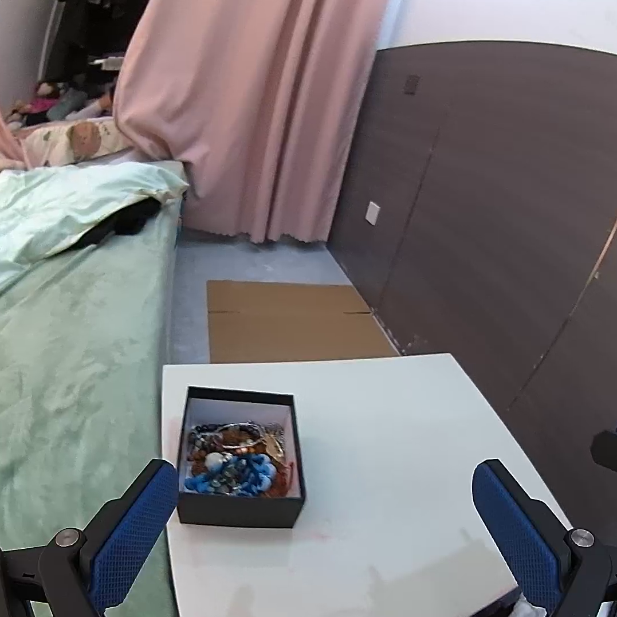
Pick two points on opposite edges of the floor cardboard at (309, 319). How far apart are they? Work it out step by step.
True size ≈ 66.4 cm
Edge pixels: (208, 322), (375, 318)
Apparent size = √((375 - 208)² + (322 - 318)²) = 167 px
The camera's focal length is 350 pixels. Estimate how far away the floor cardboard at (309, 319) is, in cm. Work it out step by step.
Distance from the camera = focal length · true size / apparent size = 350 · 66.4 / 167 = 139.2 cm
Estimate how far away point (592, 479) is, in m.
0.575
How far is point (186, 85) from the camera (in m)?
1.066
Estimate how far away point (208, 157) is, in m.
1.353
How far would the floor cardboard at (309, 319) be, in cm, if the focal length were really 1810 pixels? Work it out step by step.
Distance from the camera = focal length · true size / apparent size = 1810 · 66.4 / 167 = 719.7 cm
